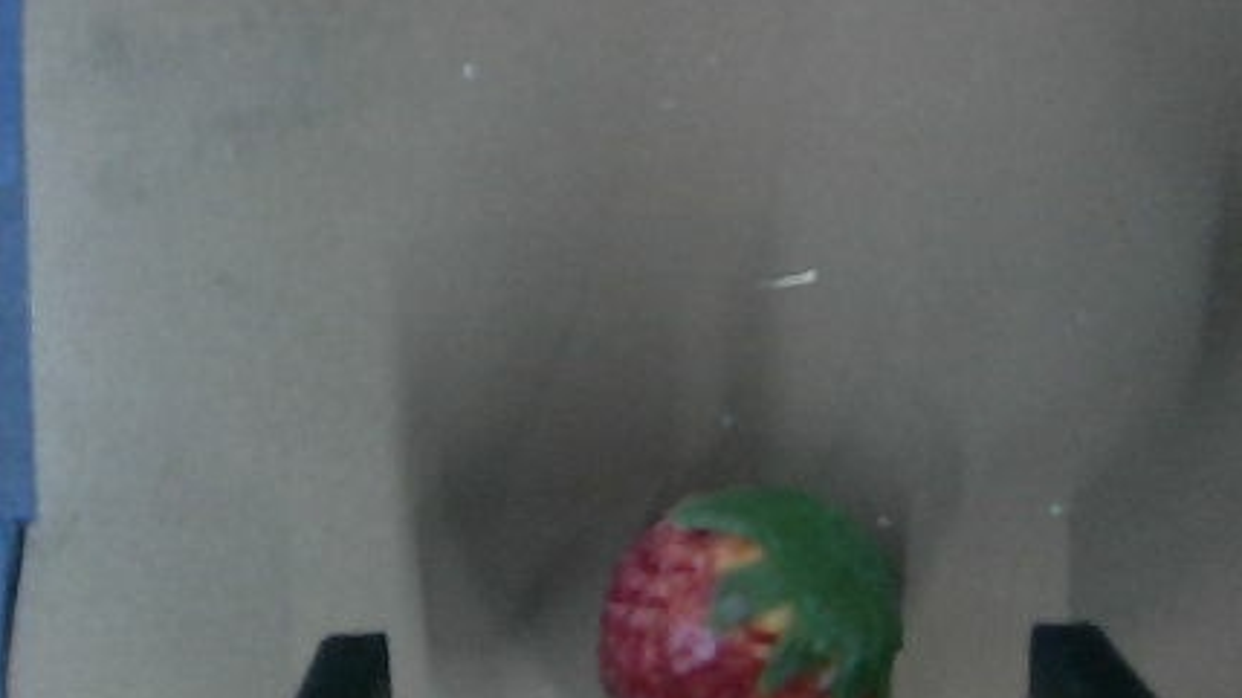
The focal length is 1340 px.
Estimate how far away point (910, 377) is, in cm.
15.6
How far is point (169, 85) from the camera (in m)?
0.146
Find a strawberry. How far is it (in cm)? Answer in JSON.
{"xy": [751, 629], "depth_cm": 13.5}
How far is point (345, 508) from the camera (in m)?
0.156
